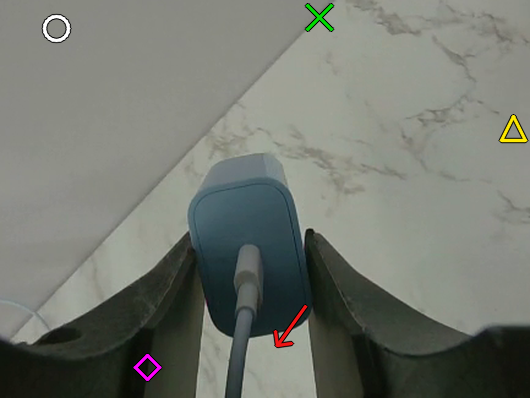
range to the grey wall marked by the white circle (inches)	10.8
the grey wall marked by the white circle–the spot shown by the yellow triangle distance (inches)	10.0
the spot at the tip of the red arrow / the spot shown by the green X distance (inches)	9.0
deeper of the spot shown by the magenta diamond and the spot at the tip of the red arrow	spot at the tip of the red arrow
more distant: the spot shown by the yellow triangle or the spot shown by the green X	spot shown by the green X
